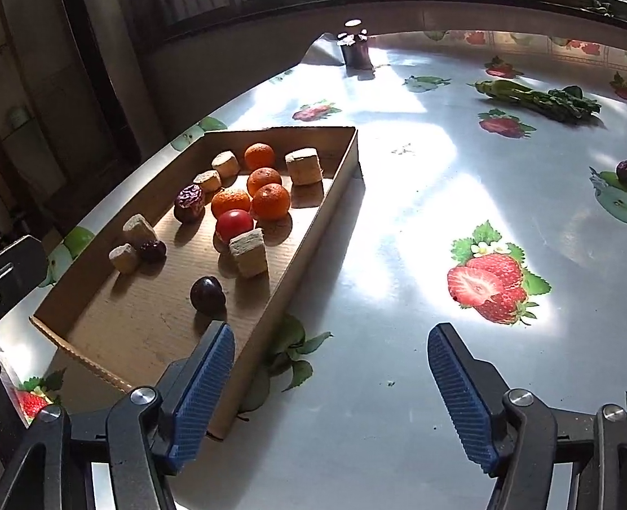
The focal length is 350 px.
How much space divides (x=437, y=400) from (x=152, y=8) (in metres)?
2.351

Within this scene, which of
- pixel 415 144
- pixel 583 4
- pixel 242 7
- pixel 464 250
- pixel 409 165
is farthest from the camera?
pixel 242 7

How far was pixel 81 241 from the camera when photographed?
12.94 inches

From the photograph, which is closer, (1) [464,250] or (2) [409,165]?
(1) [464,250]

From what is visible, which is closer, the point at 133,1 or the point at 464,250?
the point at 464,250

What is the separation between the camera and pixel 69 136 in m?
1.500

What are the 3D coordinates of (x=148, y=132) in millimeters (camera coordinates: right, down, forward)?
(-979, -701, 1779)

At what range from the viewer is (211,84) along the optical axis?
1652 mm

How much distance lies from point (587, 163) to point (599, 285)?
18.0cm

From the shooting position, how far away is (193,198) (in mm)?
318

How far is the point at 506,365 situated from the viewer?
6.67 inches

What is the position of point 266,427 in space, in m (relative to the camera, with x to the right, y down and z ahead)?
(-0.027, 0.097, 0.176)

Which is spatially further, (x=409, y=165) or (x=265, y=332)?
(x=409, y=165)

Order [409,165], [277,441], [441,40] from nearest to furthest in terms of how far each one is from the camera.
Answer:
[277,441] < [409,165] < [441,40]

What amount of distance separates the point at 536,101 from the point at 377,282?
1.225ft

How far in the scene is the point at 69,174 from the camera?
1578mm

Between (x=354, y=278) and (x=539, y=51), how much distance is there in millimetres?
617

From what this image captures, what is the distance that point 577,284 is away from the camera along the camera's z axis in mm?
190

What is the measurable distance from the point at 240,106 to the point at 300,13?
1044 millimetres

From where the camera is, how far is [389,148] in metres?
0.359

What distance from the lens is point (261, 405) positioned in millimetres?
186

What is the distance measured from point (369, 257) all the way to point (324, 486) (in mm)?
160

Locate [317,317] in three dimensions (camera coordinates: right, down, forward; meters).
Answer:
(0.003, 0.041, 0.224)
